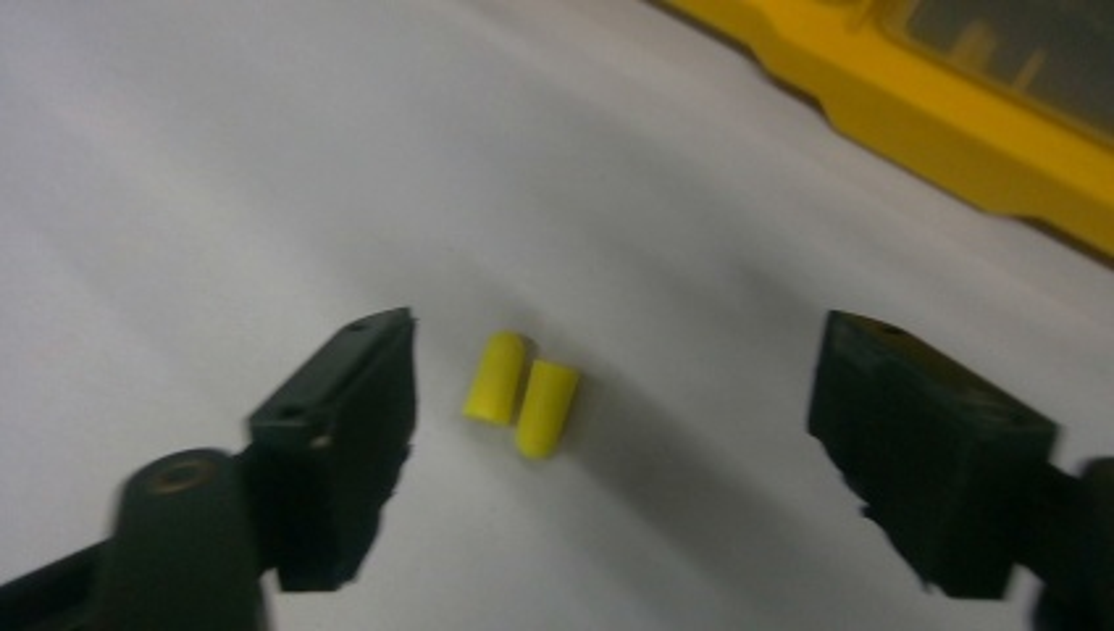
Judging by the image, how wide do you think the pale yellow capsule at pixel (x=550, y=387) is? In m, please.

0.011

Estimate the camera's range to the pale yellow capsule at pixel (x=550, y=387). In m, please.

0.144

